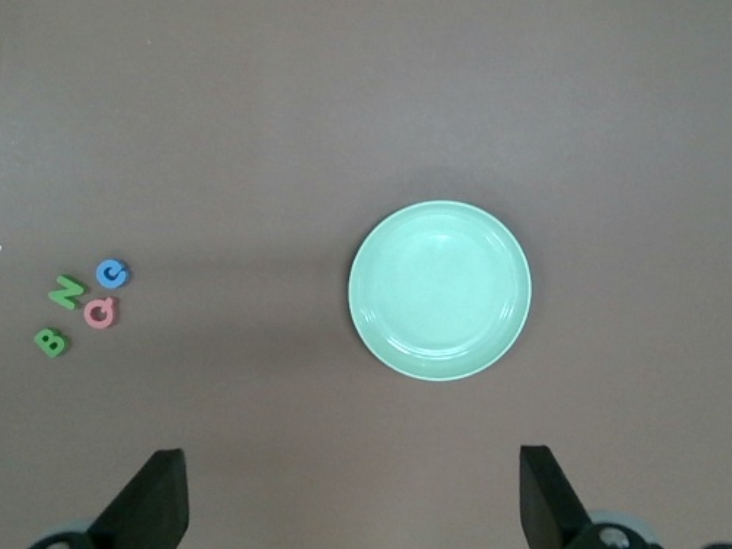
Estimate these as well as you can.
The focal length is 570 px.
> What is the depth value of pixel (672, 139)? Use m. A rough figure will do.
0.60 meters
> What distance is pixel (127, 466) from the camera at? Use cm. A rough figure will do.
68 centimeters
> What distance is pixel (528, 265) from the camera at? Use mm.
609 millimeters
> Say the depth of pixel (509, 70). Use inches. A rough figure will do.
24 inches
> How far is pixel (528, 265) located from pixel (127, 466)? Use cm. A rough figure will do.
51 centimeters
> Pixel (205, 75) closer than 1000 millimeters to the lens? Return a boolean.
true
